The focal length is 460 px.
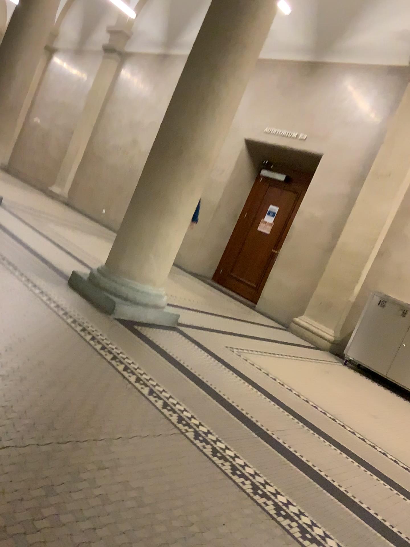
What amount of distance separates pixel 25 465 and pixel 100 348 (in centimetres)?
123

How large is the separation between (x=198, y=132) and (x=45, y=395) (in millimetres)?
2423

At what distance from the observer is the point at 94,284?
3.60 m

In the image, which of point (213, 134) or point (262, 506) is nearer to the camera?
point (262, 506)

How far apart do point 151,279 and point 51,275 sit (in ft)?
2.67

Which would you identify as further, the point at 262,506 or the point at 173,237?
the point at 173,237

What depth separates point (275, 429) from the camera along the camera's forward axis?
2566 millimetres

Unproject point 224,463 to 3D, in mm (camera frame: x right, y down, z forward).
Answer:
(85, 837, 1946)

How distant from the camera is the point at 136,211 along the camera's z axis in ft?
12.1

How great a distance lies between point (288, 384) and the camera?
3627 mm

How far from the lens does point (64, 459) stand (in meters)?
1.49

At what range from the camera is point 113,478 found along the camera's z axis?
1.51 metres

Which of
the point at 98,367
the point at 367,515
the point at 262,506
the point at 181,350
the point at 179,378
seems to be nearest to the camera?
the point at 262,506

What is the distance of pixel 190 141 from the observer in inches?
141

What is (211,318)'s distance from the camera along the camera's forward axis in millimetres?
4680

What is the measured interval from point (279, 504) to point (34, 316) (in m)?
1.67

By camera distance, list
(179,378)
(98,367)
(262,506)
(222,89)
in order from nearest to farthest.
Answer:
(262,506) < (98,367) < (179,378) < (222,89)

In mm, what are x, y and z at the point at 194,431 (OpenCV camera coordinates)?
(-47, 760, 2111)

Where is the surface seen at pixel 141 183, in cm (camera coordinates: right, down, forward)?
(-52, -68, 372)

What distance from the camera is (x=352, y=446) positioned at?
2811 mm

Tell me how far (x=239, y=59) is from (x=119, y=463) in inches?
120

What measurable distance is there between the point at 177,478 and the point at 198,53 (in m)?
3.12

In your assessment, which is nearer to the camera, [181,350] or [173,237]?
[181,350]
